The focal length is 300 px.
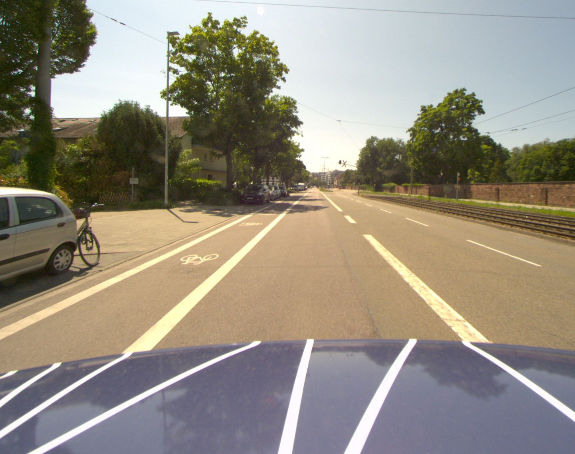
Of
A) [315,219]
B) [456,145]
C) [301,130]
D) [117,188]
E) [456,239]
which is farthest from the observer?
[456,145]

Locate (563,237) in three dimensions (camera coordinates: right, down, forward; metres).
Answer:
(11.39, 0.46, 11.79)

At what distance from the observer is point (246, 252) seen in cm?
802

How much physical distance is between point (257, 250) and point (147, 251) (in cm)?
290

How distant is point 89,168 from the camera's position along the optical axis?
1916cm

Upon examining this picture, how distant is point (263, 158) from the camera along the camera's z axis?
34.7 meters

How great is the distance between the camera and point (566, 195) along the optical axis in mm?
22591

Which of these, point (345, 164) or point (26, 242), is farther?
point (345, 164)

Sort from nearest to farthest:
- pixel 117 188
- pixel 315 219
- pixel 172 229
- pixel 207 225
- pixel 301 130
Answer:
pixel 172 229 < pixel 207 225 < pixel 315 219 < pixel 117 188 < pixel 301 130

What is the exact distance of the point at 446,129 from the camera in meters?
41.2

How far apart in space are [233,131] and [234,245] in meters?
17.3

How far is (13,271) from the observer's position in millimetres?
4848

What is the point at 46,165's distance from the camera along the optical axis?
987 centimetres

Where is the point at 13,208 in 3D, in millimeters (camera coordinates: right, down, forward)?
(-4108, -307, 4914)

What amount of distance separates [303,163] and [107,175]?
5653 centimetres

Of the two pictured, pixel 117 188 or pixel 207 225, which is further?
pixel 117 188

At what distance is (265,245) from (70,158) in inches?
629

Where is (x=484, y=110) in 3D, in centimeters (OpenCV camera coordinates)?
(2944, -1723, 4122)

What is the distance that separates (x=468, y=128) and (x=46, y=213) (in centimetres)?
5175

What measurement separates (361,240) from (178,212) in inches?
449

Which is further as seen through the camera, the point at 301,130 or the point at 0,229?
the point at 301,130

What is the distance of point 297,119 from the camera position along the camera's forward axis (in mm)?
35623

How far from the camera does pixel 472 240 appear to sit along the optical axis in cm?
1015
